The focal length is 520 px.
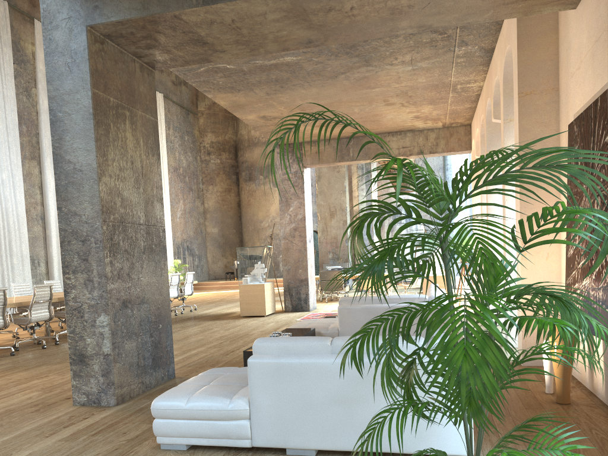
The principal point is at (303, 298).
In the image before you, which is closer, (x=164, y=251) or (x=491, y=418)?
(x=491, y=418)

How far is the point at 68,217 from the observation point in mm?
4586

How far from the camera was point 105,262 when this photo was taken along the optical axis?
14.9ft

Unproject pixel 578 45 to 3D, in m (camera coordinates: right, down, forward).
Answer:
(2.35, -2.17, 4.48)

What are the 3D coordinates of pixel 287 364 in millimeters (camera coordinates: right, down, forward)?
(-104, 409, 3218)

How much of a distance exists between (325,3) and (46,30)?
2.40 metres

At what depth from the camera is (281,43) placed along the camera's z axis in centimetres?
491

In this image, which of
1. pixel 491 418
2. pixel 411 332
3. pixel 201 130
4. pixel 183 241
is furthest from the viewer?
pixel 201 130

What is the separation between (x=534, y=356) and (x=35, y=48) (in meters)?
16.5

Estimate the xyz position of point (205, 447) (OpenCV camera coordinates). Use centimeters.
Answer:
(-66, 100, 348)

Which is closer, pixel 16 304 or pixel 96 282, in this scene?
pixel 96 282

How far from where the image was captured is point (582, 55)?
435 centimetres

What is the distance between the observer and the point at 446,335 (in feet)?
5.53

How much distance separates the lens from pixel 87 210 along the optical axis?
14.9 ft

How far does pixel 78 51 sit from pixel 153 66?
1.03m

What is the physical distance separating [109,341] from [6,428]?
3.36ft

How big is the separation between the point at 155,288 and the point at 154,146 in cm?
148

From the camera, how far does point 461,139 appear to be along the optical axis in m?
11.0

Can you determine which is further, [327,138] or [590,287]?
[327,138]

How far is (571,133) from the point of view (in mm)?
4561

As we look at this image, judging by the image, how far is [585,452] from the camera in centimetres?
310

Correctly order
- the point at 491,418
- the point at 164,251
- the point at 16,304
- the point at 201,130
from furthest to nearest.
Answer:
the point at 201,130
the point at 16,304
the point at 164,251
the point at 491,418

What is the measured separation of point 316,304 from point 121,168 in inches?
325
